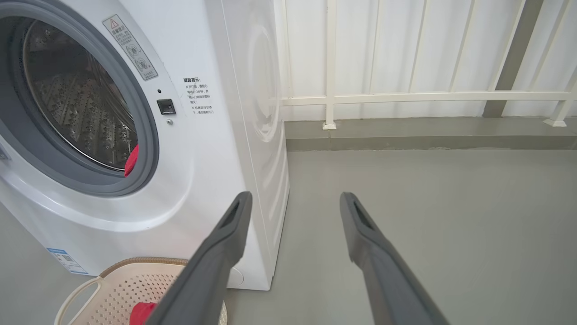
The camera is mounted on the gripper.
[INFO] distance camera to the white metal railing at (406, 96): 116 centimeters
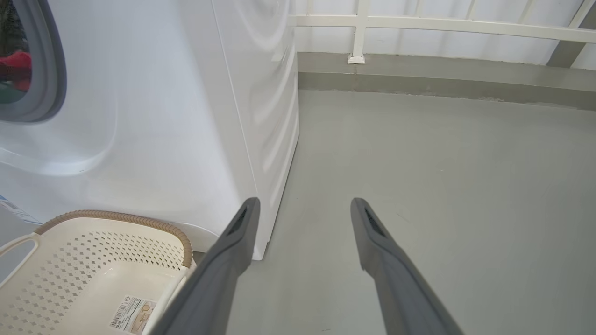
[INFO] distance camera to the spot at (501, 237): 48 centimeters
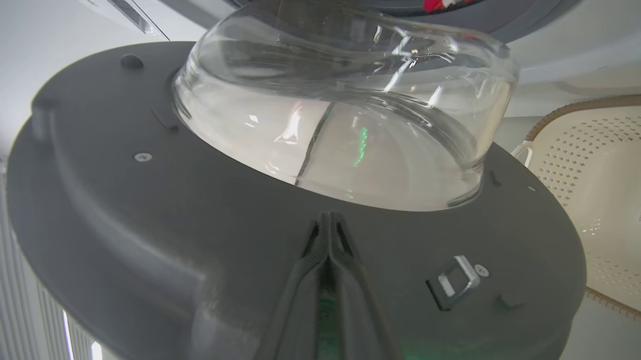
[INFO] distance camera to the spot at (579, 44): 25 centimeters
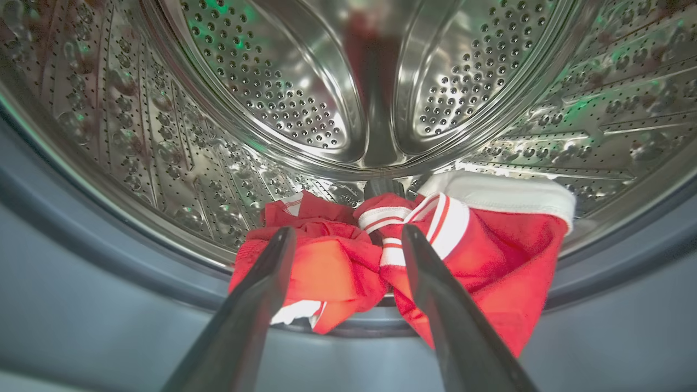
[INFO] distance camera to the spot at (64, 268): 13 centimeters
